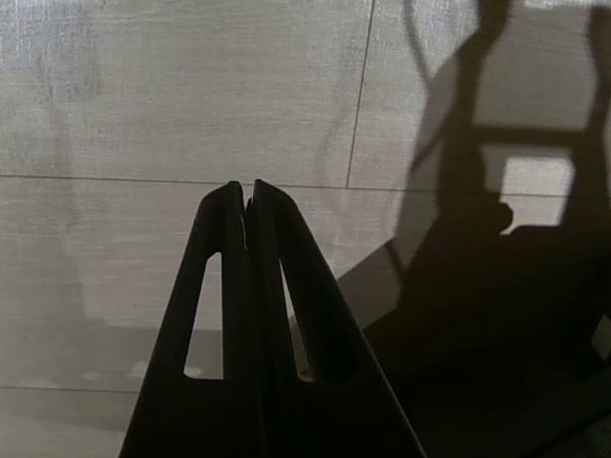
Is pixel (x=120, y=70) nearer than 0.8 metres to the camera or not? Yes
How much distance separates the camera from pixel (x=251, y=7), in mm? 400
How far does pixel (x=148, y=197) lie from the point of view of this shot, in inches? 17.4
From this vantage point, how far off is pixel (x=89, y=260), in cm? 45.6
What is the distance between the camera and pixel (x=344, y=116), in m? 0.442
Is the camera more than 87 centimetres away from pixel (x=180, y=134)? No
